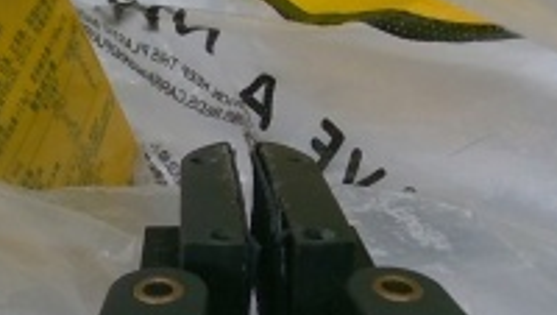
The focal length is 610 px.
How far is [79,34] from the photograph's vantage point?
121mm

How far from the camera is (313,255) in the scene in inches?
2.99

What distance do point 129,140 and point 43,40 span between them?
46mm

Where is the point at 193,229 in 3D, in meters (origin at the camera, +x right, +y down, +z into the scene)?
(-0.011, 0.010, 0.079)

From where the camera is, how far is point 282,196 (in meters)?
0.09

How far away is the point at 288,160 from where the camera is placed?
101mm

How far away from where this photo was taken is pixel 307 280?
0.08m

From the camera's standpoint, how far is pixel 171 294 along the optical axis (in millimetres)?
71

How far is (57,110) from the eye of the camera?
0.378ft

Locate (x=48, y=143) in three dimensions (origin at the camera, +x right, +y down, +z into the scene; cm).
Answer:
(-4.0, -0.2, 10.2)

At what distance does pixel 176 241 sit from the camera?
0.283ft

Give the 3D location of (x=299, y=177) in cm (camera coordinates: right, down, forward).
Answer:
(0.3, 0.3, 9.5)

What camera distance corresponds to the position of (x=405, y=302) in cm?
7.0
